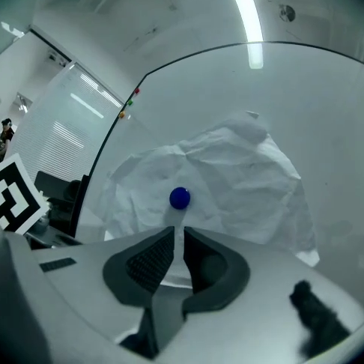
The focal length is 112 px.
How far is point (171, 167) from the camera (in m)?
0.176
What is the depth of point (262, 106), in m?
0.142
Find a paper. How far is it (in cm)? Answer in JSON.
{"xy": [243, 174], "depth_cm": 12.2}
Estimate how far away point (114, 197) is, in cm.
21.0
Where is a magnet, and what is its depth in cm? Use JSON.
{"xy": [180, 197], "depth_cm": 14.3}
